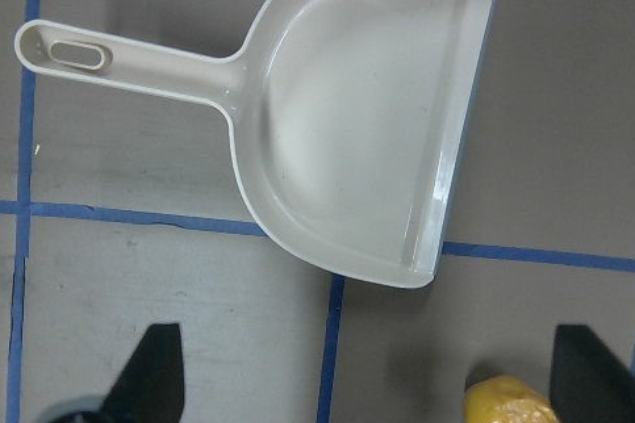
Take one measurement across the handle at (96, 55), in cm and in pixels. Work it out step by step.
Actual span ≈ 13.7 cm
Edges: (15, 38), (240, 86)
Apparent span = √((240 − 15)² + (86 − 38)²) = 230 px
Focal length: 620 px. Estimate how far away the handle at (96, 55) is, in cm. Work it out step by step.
Depth = focal length × actual span ÷ apparent span = 620 × 13.7 ÷ 230 = 36.9 cm
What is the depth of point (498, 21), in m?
0.447
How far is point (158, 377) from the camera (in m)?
0.123
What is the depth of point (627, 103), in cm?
45.4
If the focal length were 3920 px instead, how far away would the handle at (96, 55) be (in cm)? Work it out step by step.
Depth = focal length × actual span ÷ apparent span = 3920 × 13.7 ÷ 230 = 233.5 cm
